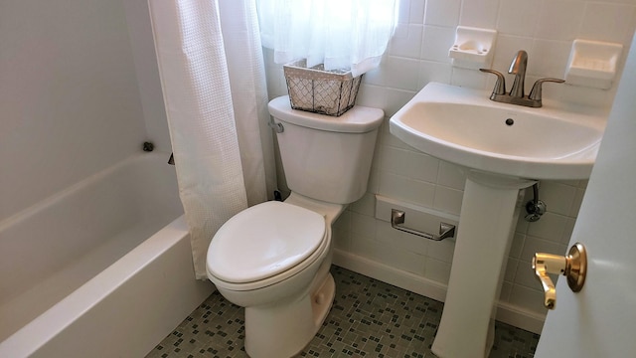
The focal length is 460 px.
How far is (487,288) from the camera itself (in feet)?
4.70

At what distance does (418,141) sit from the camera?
1.18 metres

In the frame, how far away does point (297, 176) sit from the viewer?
5.64 ft

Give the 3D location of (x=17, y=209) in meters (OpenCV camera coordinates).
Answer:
(-1.15, 0.12, 1.77)

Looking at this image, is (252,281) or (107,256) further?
(107,256)

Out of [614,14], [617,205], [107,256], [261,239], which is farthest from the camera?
[107,256]

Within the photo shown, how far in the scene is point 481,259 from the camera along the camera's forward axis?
1.39 meters

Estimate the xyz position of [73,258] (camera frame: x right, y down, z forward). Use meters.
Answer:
(-1.03, 0.33, 1.94)

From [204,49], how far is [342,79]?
0.44m

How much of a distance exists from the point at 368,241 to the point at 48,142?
4.39 feet

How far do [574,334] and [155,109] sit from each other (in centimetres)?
195

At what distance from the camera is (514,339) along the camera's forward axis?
168cm

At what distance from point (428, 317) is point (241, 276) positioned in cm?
83

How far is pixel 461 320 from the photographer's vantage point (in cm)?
152

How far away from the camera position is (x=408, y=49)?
1.49 m

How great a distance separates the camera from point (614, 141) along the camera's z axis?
1.83ft

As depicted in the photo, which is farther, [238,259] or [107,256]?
[107,256]

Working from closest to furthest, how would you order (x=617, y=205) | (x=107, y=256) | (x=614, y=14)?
(x=617, y=205)
(x=614, y=14)
(x=107, y=256)

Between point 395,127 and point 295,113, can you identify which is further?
point 295,113

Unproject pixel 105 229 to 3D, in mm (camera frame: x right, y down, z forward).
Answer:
(-950, 225, 2078)

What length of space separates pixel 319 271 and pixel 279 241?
37cm

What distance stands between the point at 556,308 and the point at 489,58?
2.88 feet

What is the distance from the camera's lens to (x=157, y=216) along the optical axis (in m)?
2.22
